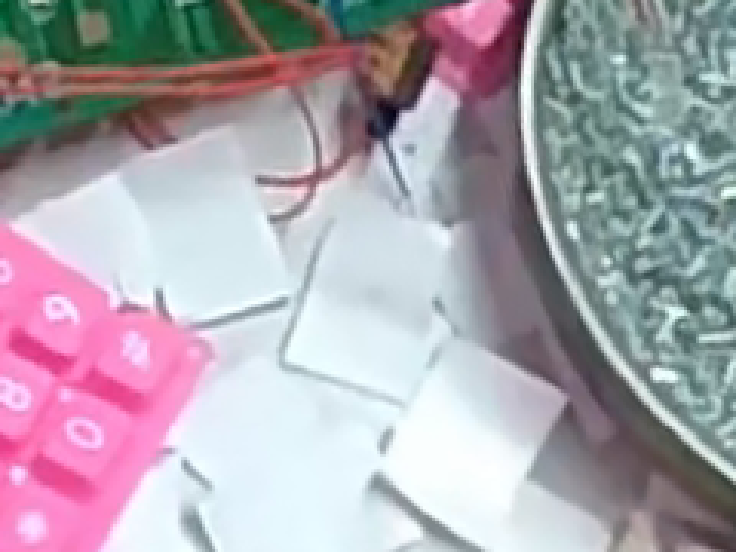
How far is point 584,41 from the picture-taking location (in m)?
0.35

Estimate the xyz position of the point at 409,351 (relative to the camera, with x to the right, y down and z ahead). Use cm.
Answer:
(0.6, 1.2, 33.0)

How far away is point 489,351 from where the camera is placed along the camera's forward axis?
337 millimetres

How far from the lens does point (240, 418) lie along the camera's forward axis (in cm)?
32.3

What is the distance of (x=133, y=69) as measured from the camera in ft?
1.06

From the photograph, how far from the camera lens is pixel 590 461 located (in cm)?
33.3

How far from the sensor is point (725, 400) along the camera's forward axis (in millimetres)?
334

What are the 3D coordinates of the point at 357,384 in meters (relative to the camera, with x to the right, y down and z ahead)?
(-0.002, 0.017, 0.327)

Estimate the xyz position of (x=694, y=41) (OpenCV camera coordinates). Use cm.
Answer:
(5.3, -3.8, 35.4)

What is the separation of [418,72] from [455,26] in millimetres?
12

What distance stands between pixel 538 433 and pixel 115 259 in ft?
0.23

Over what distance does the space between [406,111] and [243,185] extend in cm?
3.0

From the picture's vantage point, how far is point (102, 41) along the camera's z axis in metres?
0.32

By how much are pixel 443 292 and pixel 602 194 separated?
30mm

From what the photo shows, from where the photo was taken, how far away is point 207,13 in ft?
1.08

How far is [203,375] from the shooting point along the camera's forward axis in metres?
0.33

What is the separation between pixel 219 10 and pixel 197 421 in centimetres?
6.4

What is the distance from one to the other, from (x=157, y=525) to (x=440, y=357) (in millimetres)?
52
